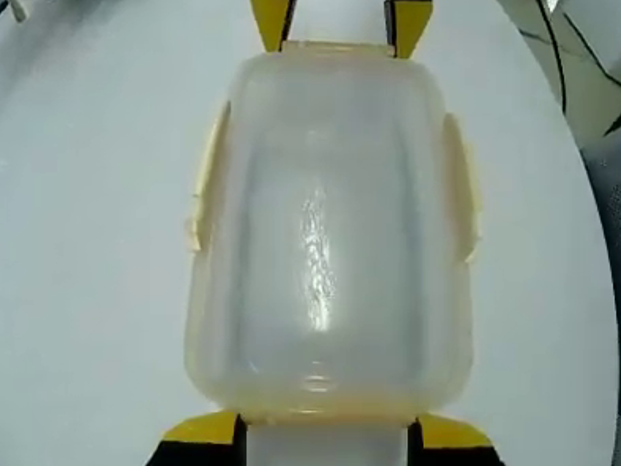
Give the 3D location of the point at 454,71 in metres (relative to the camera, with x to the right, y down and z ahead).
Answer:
(0.124, -0.146, 0.253)

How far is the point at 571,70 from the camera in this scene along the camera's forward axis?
4.685 feet

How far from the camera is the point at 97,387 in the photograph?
6.62 inches

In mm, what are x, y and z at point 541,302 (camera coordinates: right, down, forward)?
(154, 44, 182)

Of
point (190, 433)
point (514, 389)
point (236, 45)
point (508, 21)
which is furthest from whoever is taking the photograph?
point (508, 21)

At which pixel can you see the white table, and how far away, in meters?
(52, 281), 0.194 meters

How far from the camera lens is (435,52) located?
26.2 centimetres

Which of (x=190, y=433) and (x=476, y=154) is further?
(x=476, y=154)

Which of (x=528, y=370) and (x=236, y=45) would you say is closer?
(x=528, y=370)

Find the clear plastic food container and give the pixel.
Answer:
(329, 248)

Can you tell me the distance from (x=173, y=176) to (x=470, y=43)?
0.301 meters

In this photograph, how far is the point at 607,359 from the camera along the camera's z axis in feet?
0.535

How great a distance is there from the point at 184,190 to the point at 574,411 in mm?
313

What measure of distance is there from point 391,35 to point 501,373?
20.7 cm

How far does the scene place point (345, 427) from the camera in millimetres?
160

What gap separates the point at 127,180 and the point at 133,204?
2.3 centimetres

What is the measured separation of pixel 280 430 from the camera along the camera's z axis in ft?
0.526

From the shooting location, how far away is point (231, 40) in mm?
270

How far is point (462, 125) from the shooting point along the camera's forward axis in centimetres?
23.0
